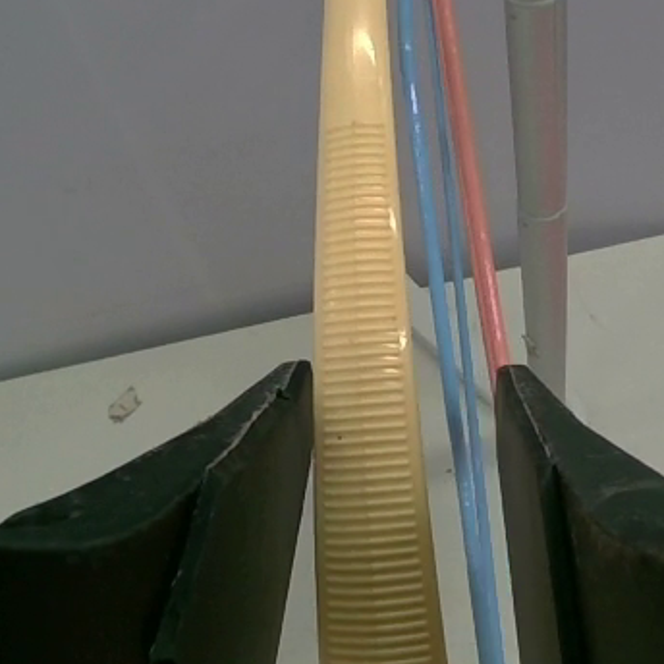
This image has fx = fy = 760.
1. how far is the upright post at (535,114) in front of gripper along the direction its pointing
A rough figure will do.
15 cm
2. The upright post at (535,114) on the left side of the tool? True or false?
False
